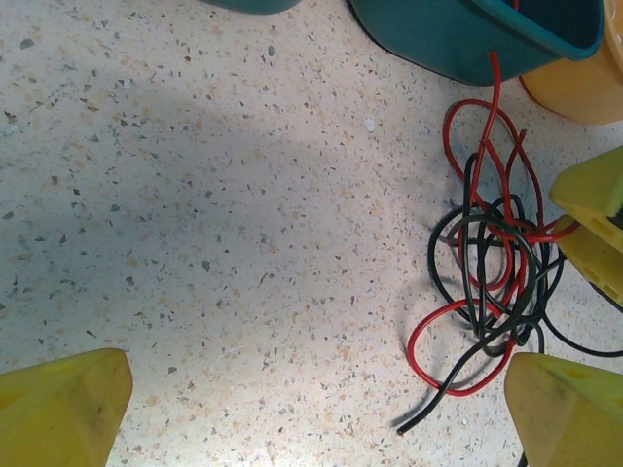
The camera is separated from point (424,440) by 19.5 centimetres.
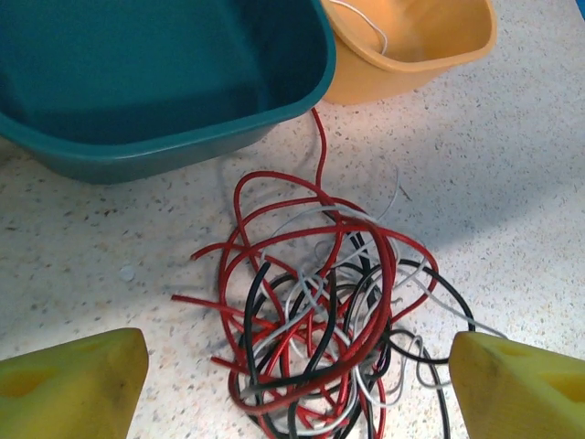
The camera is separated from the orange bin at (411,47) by 30.9 centimetres.
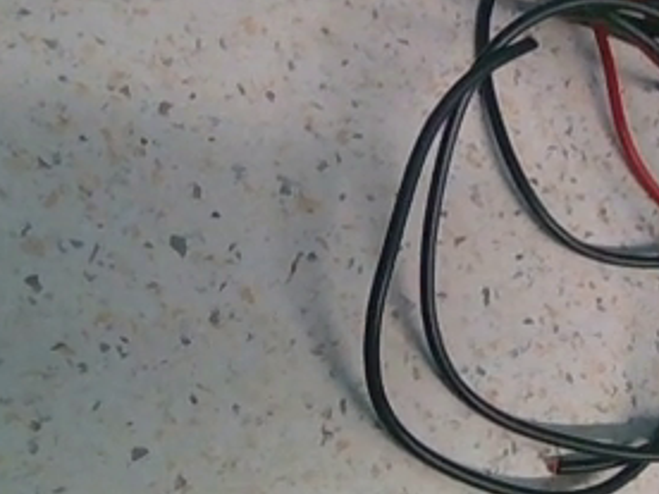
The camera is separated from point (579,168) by 24.0 centimetres.
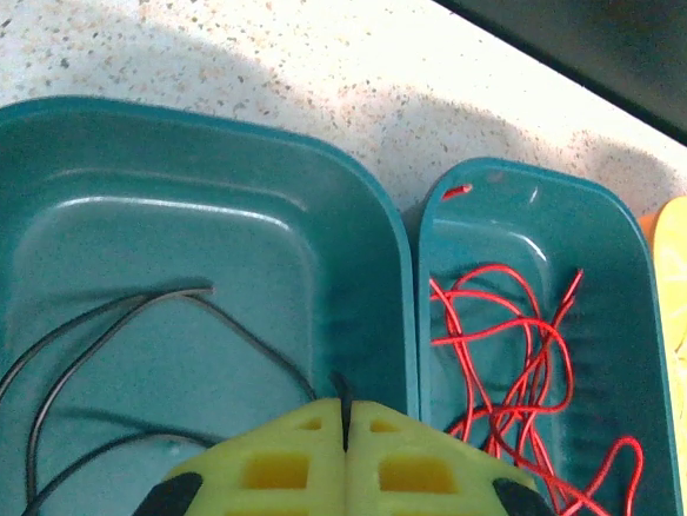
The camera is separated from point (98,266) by 19.1 centimetres.
